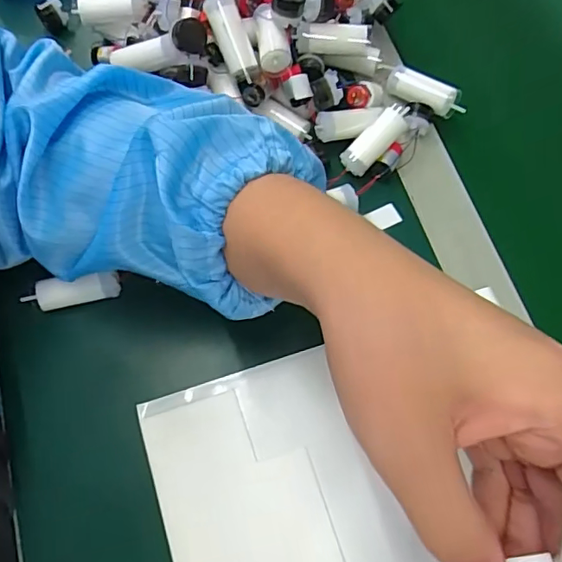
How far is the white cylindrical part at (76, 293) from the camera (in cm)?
33.2
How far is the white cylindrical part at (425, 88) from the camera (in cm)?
37.5
